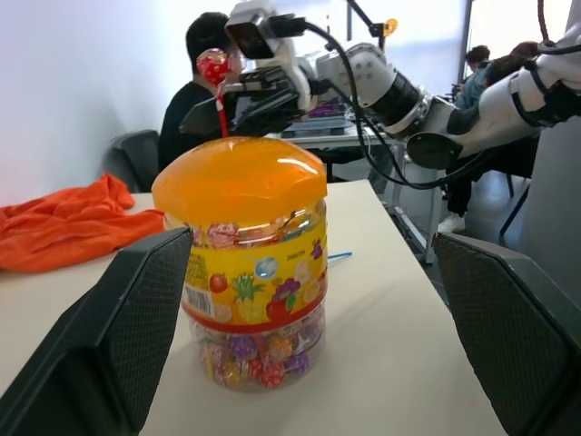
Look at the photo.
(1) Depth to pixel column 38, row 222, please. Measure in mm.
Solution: 622
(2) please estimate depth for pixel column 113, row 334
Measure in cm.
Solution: 5.9
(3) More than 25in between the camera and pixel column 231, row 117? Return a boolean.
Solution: false
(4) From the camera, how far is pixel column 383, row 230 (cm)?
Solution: 55.1
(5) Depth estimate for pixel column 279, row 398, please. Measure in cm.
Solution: 29.3
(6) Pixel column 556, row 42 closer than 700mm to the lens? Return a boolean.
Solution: true
